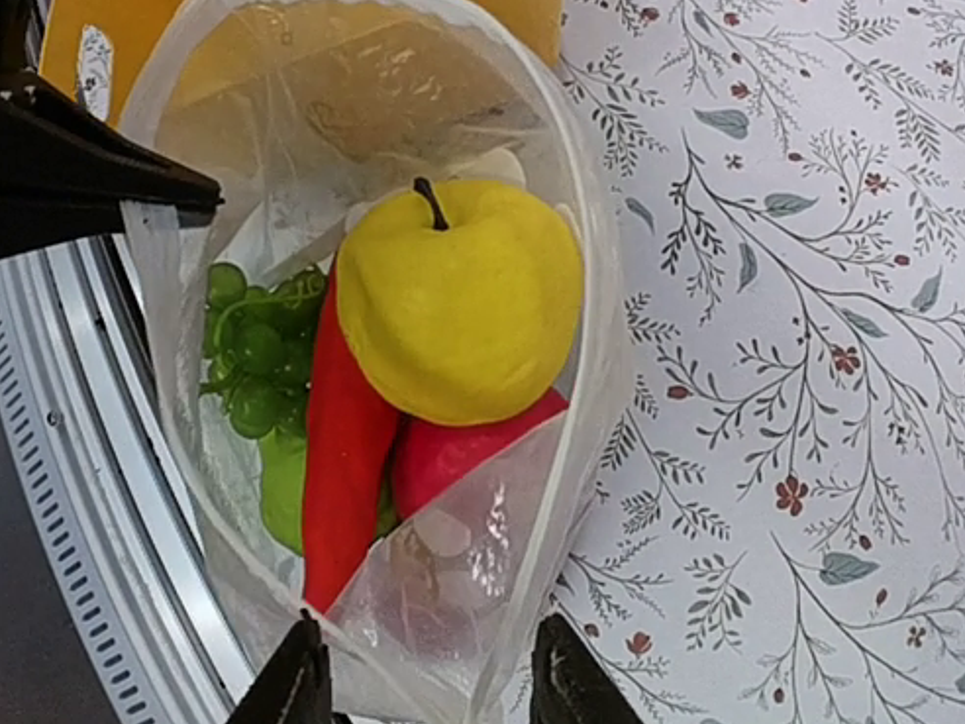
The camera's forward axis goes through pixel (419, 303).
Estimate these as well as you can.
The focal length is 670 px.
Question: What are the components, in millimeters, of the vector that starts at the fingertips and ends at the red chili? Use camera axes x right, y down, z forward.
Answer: (-23, -13, 118)

